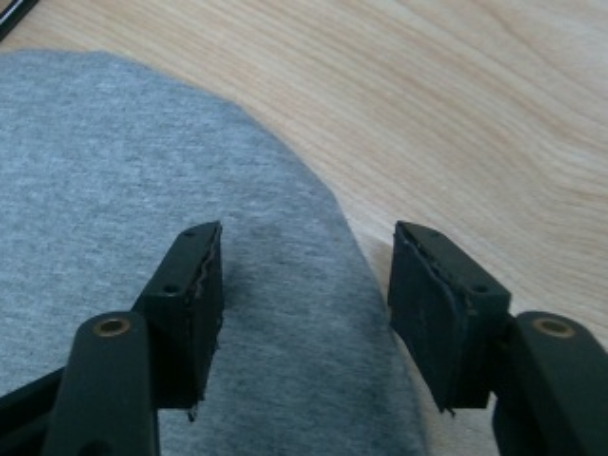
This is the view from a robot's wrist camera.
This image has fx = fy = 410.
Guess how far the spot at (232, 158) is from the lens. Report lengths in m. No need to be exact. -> 0.11
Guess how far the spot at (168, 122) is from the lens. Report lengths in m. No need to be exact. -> 0.12
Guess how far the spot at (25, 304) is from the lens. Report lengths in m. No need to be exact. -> 0.11
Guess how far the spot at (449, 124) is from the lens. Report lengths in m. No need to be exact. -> 0.13
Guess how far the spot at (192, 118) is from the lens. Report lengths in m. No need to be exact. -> 0.12
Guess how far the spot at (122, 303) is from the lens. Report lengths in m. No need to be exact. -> 0.11
